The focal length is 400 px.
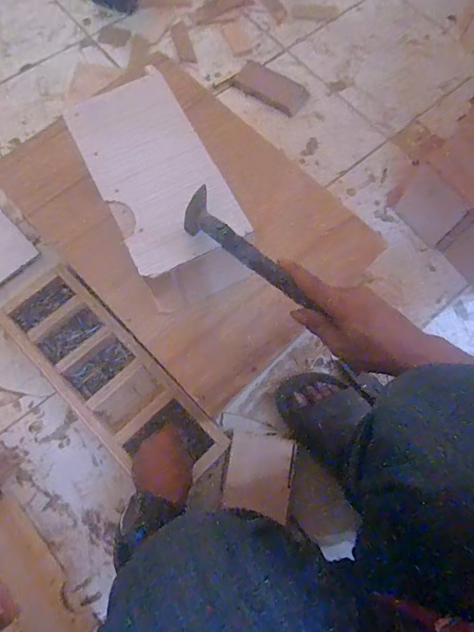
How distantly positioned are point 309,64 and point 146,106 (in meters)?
0.514

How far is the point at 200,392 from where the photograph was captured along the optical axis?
0.508 m

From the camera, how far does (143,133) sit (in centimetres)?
46.2

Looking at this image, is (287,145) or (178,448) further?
(287,145)

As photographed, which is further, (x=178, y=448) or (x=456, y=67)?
(x=456, y=67)

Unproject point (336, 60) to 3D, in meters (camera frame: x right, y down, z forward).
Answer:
(0.204, -0.526, 0.826)

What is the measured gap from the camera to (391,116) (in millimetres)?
798

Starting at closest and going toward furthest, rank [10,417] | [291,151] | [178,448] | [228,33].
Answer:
[178,448] → [10,417] → [291,151] → [228,33]

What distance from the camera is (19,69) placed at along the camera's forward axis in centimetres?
82.8

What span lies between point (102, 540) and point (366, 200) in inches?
27.71

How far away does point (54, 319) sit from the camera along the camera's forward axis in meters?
0.633

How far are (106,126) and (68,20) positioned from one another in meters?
0.615

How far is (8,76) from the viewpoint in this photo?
82.4 centimetres

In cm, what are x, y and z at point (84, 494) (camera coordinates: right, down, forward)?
(-22.2, 26.1, 58.6)

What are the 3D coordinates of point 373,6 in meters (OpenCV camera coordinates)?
(0.293, -0.663, 0.862)

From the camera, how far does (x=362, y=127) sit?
791 mm

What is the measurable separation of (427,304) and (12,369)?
2.282ft

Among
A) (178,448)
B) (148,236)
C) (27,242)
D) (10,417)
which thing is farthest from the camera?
(27,242)

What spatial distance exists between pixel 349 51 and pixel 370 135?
0.205m

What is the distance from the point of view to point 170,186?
0.445m

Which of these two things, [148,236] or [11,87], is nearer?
[148,236]

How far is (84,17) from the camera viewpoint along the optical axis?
86.3 centimetres

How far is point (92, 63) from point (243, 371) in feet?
2.405
